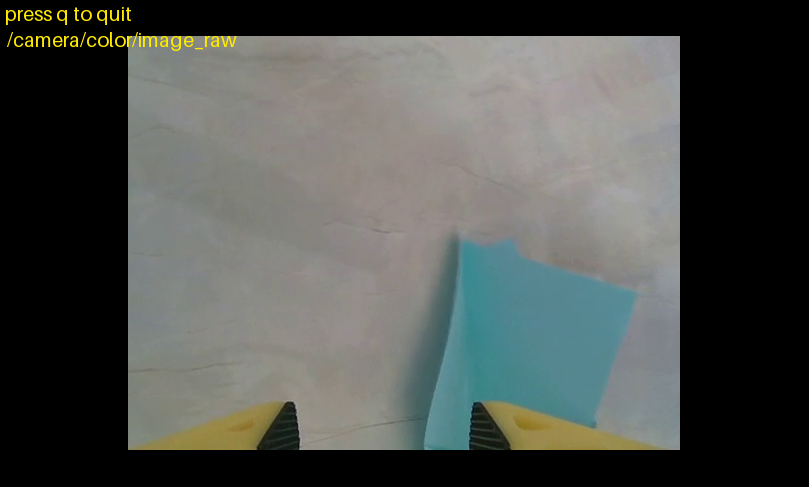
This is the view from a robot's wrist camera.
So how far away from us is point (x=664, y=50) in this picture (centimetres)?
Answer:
46.0 cm
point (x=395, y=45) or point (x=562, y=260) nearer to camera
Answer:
Point (x=395, y=45)
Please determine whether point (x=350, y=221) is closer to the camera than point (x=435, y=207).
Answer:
Yep
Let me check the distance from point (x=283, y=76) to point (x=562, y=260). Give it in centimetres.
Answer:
20.1 cm
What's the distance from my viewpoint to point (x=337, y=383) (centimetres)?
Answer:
16.4 cm
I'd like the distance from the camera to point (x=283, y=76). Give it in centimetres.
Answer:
16.7 cm
